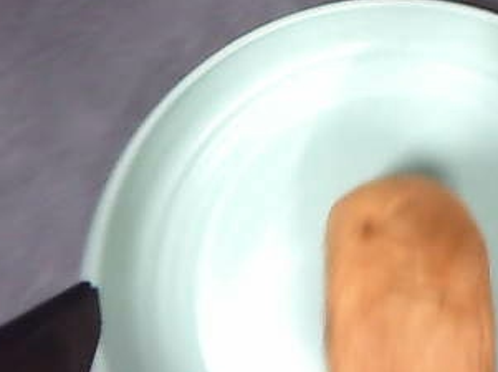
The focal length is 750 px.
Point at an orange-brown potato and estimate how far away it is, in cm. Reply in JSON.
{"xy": [407, 276], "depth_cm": 20.7}
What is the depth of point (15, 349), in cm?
9.7
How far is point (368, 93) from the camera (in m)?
0.260
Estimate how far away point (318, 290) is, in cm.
25.6
